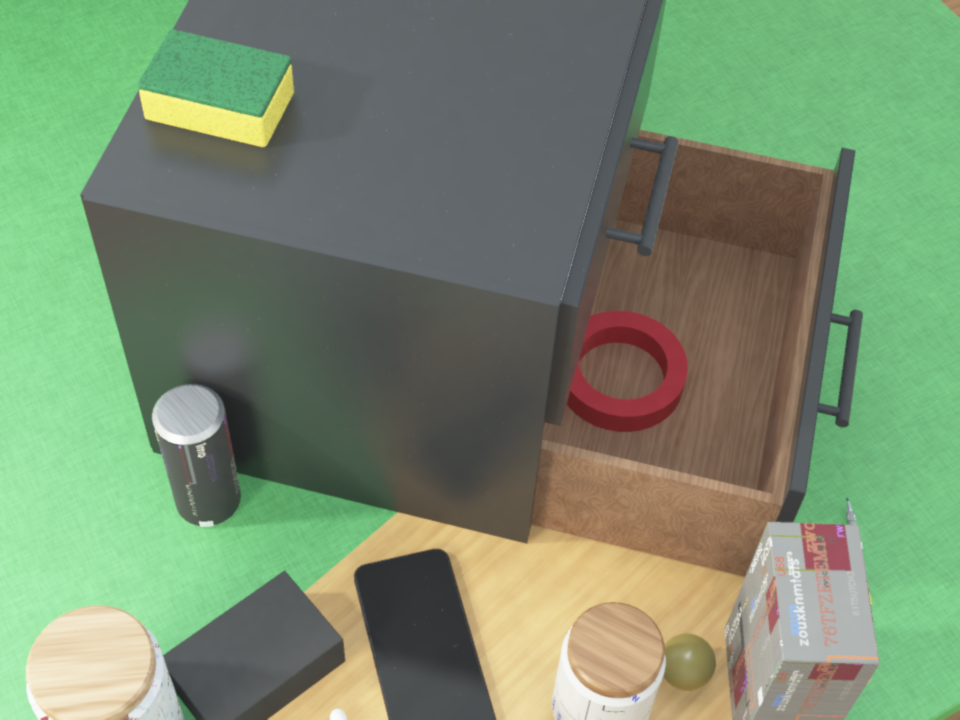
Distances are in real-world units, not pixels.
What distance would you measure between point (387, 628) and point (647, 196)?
469 millimetres

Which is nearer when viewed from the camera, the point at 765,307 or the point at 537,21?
the point at 537,21

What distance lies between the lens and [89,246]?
52.67 inches

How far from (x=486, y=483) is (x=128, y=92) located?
0.61 meters

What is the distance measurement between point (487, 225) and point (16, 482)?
48.9 centimetres

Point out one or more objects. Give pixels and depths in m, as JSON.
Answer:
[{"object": "can", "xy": [197, 454], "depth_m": 1.082}, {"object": "box", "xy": [801, 626], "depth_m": 0.953}]

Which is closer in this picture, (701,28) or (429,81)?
(429,81)

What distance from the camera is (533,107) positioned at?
1.02 m

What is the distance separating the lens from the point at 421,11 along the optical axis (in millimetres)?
1073

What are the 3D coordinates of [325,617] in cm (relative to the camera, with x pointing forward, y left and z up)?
(113.2, 12.0, -20.0)

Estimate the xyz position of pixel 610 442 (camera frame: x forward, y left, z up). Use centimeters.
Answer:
(122.2, -10.9, -6.9)

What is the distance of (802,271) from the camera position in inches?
48.94

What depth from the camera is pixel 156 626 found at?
1.12 metres

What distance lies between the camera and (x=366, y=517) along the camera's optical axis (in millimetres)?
1185

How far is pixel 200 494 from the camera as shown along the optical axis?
3.701 ft

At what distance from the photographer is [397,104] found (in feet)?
3.33

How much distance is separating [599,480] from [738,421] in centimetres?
19.6

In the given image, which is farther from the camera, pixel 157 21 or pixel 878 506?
pixel 157 21
